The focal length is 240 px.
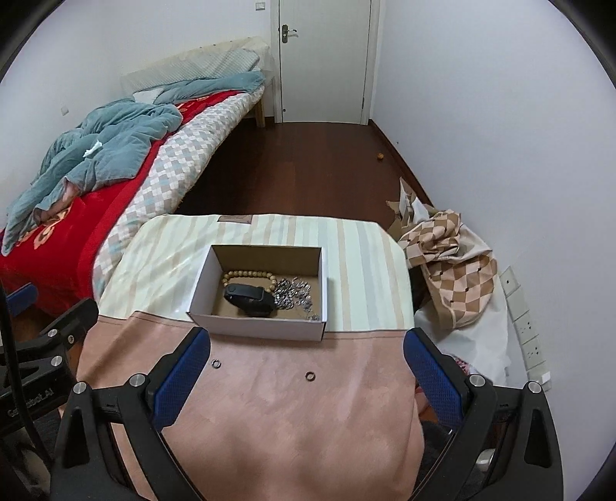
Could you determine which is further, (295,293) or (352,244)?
(352,244)

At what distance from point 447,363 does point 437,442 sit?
0.343m

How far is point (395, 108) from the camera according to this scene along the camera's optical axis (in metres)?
1.403

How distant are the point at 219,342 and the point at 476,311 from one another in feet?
2.202

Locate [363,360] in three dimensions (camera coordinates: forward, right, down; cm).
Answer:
(30.6, 7.8, 13.8)

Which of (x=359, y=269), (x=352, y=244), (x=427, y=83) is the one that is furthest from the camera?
(x=427, y=83)

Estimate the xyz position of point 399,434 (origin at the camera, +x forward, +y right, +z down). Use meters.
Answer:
(0.235, 0.121, 0.228)

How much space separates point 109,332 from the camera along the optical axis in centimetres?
30.1

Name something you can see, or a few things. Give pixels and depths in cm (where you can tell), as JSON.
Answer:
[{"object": "silver chain", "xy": [295, 295]}, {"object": "black wristband", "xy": [248, 296], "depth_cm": 31.3}, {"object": "white cardboard box", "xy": [204, 287], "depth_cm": 32.4}, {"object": "wooden bead bracelet", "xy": [248, 274]}, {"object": "small dark ring", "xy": [310, 376]}]

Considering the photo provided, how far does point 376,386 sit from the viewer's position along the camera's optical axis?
0.281 m

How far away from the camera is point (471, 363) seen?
508 mm

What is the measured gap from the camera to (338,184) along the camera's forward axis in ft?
4.438

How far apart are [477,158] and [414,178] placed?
62.5 centimetres

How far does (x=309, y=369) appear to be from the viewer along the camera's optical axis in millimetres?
299

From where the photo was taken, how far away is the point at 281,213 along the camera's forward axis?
1180 mm

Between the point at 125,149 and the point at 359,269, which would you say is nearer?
the point at 359,269

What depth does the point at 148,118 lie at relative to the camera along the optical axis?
0.693m

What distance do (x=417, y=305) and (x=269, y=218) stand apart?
2.074ft
